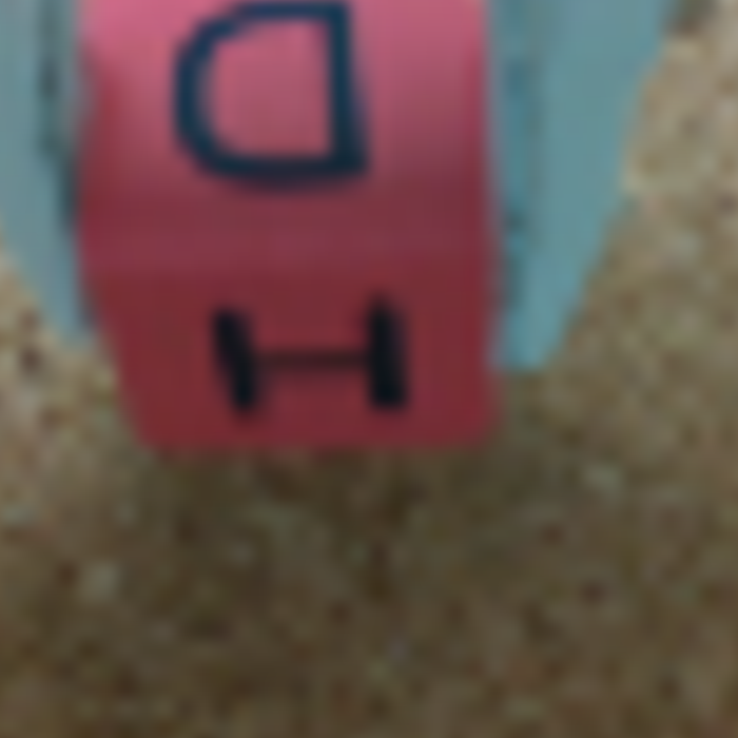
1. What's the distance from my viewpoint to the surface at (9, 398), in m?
Close to 0.219 meters.
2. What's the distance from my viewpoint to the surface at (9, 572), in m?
Close to 0.208 meters.
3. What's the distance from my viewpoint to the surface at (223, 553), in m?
Close to 0.209 meters.
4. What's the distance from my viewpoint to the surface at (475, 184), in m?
Close to 0.173 meters.
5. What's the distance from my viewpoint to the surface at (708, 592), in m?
Close to 0.205 meters.
